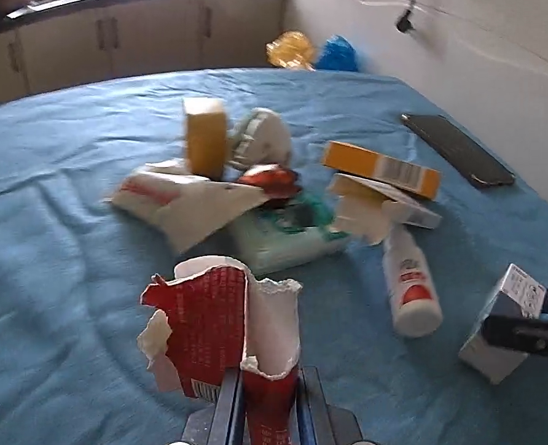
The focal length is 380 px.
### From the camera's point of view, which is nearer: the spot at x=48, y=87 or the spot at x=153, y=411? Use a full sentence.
Of the spot at x=48, y=87 and the spot at x=153, y=411, the one in front from the camera's view is the spot at x=153, y=411.

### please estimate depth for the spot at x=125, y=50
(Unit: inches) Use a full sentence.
The depth of the spot at x=125, y=50 is 51.3 inches.

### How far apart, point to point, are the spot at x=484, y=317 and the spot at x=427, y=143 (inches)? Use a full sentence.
The actual distance between the spot at x=484, y=317 and the spot at x=427, y=143 is close to 11.8 inches.

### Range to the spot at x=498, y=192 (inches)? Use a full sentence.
Looking through the camera, the spot at x=498, y=192 is about 14.7 inches away.

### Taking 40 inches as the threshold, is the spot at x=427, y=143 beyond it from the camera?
No

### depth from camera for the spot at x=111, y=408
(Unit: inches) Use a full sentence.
The spot at x=111, y=408 is at a depth of 6.5 inches.

